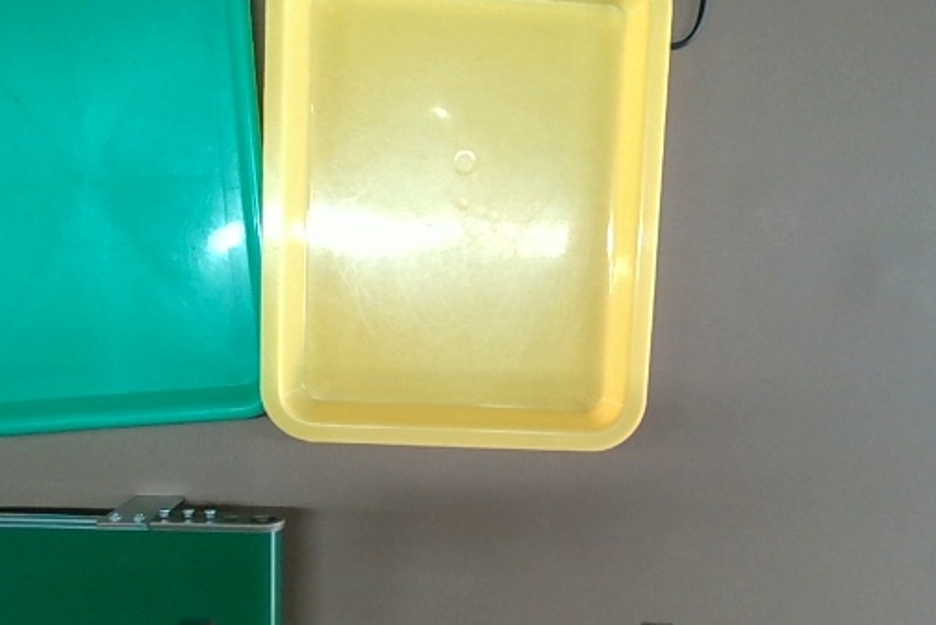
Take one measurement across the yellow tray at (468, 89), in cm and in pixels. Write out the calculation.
Real size ≈ 26.2 cm
Opposite edges: (266, 182), (657, 200)
Apparent size = √((657 − 266)² + (200 − 182)²) = 391 px
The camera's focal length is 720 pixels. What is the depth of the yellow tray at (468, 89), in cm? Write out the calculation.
Distance = focal length × real size / apparent size = 720 × 26.2 / 391 = 48.2 cm
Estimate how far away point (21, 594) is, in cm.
45.0
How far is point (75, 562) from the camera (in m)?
0.45
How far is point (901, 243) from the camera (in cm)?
52.5
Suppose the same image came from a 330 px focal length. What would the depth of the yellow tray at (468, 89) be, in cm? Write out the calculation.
Distance = focal length × real size / apparent size = 330 × 26.2 / 391 = 22.1 cm
